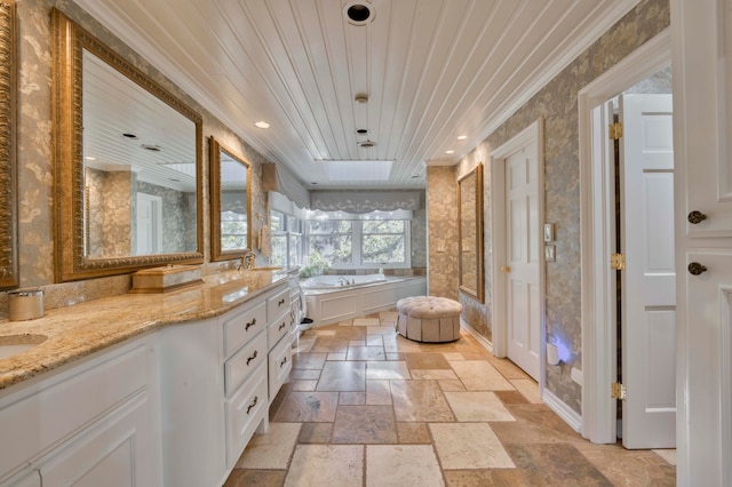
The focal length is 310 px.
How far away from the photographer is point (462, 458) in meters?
1.67

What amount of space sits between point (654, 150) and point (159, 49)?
9.27 feet

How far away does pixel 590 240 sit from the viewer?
174 cm

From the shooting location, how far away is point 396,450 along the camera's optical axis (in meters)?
1.73

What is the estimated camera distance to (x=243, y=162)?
3111 mm

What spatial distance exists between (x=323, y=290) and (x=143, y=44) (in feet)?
11.3

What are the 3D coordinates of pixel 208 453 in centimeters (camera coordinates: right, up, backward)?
(-63, -85, -124)

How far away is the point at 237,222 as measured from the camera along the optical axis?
299 cm

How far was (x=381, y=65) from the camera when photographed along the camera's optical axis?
1.97 meters

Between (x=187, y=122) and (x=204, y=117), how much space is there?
0.94ft

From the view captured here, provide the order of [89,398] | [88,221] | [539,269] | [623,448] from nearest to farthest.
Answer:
[89,398] < [88,221] < [623,448] < [539,269]

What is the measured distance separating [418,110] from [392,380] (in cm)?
233

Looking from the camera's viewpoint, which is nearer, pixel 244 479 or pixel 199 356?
pixel 199 356

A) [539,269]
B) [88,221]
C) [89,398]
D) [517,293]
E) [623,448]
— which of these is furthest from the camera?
[517,293]

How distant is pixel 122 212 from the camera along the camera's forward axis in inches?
63.4

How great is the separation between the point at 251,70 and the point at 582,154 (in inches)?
82.6

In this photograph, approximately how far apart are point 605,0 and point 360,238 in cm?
506

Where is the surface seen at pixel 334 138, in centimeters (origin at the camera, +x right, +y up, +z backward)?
(-34, 114, -334)

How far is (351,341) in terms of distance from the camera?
12.1ft

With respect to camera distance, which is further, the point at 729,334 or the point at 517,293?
the point at 517,293

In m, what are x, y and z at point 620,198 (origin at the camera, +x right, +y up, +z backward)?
(1.42, 0.25, -1.71)

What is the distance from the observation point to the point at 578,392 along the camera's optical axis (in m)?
1.89

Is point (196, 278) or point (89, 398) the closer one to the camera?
point (89, 398)
